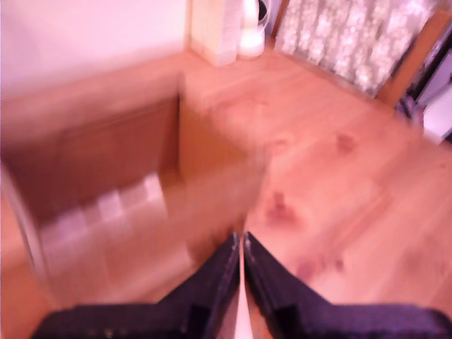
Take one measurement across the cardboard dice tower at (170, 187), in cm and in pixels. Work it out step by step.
Actual span: about 15.4 cm
Endpoints: (8, 200), (261, 180)
Span in pixels = sqrt((261 - 8)^2 + (200 - 180)^2) = 254 px
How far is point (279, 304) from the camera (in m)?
0.075
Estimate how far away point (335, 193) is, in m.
0.431
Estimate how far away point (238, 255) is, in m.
0.108
